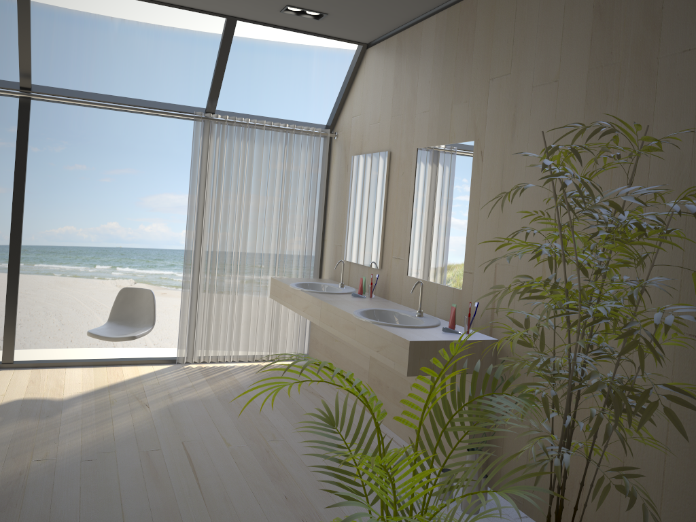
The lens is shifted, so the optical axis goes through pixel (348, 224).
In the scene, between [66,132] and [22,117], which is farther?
[66,132]

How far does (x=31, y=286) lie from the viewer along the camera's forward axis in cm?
1374

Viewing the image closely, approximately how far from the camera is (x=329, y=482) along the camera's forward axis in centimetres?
168

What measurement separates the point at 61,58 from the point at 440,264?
42.6 feet

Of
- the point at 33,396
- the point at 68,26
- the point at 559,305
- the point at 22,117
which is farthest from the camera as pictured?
the point at 68,26

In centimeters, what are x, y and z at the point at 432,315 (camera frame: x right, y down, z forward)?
(53, 56, 376)

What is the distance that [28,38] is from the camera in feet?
13.9

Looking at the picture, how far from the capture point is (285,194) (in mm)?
5277

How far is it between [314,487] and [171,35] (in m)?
13.7

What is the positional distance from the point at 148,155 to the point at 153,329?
4240 mm

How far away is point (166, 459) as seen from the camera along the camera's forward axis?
318 centimetres

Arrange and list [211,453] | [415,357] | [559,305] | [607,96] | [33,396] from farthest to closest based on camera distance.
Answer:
1. [33,396]
2. [211,453]
3. [415,357]
4. [607,96]
5. [559,305]

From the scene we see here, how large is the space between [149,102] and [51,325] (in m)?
11.0

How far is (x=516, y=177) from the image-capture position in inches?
122

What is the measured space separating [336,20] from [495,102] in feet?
5.23

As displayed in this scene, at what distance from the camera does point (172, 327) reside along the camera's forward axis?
1490 centimetres

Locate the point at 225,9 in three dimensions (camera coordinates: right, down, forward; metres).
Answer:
(-0.87, -1.54, 4.29)

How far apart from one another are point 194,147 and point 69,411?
2206 mm

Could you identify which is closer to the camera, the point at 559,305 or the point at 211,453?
the point at 559,305

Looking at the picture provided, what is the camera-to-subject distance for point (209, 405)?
4.08m

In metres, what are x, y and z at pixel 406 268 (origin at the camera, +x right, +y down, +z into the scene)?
(0.40, 0.29, 4.10)

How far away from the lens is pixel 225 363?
17.0 feet

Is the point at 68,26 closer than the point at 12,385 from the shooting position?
No
